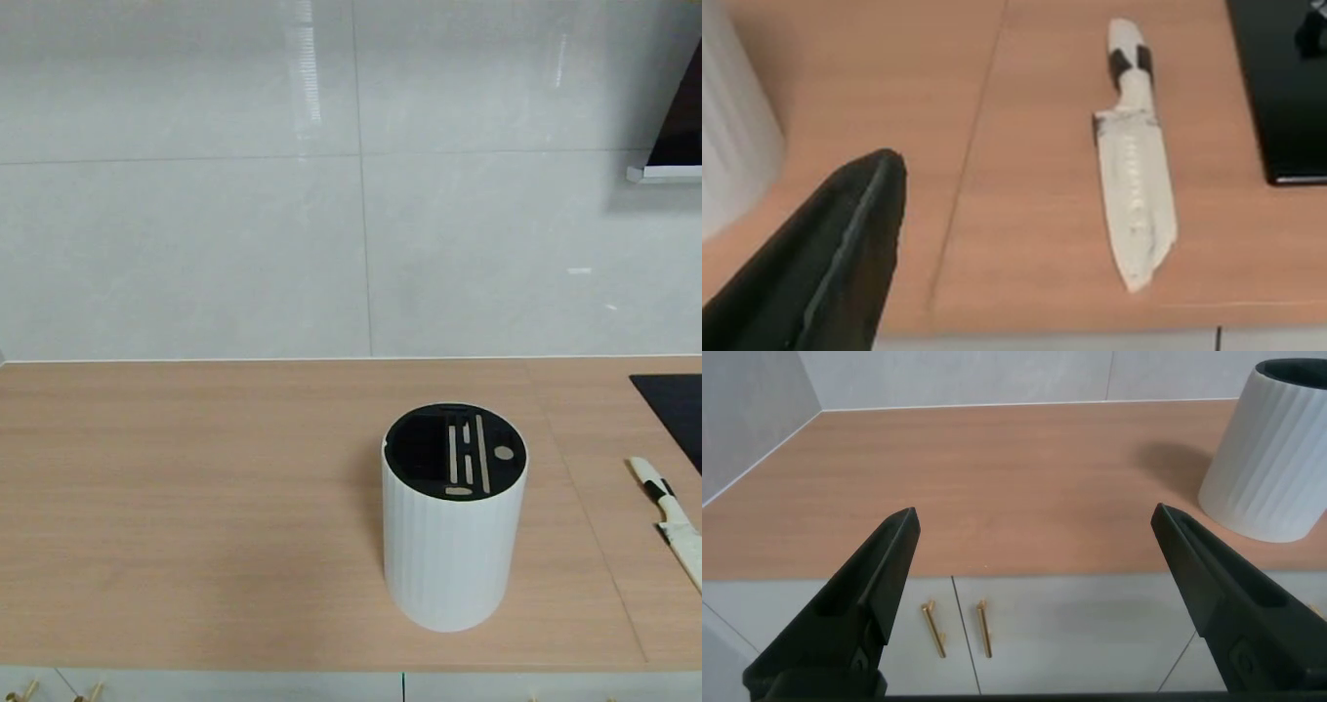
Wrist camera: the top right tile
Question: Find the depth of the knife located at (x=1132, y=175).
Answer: 457mm

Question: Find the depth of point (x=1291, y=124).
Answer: 489mm

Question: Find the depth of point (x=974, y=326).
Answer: 409mm

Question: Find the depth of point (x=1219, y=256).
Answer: 415mm

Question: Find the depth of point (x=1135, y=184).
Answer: 452mm

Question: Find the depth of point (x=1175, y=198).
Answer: 455mm

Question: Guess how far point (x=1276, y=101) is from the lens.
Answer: 511mm

